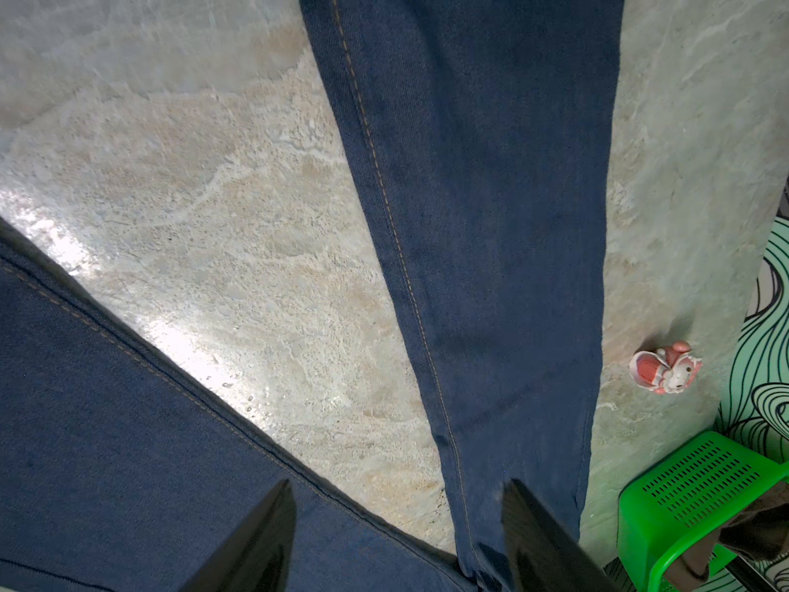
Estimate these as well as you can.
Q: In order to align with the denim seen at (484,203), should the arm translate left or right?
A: right
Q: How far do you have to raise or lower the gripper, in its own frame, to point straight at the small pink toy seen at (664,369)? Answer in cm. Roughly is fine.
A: 12 cm down
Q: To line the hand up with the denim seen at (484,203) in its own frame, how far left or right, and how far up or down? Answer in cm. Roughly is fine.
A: 6 cm right and 5 cm up
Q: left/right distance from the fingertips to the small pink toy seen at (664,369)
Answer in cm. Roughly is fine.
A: 27 cm right
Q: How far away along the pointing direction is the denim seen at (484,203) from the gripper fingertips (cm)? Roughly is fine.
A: 15 cm
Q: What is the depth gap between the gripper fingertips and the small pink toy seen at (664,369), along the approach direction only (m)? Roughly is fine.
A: 0.21 m
